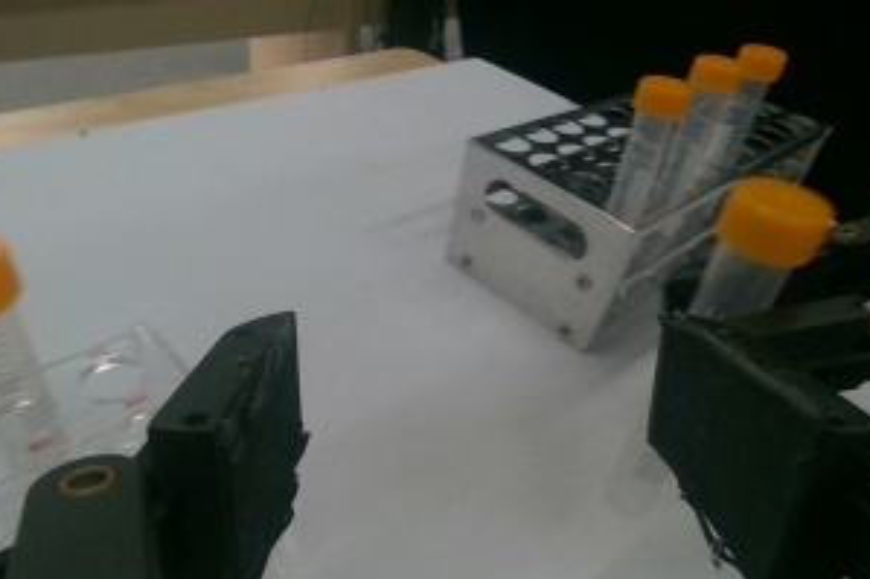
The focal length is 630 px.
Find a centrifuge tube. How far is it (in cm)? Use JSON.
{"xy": [775, 219], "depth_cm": 13.0}
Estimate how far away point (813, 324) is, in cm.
13.6
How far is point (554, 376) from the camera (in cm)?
30.8
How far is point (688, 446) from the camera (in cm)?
9.2
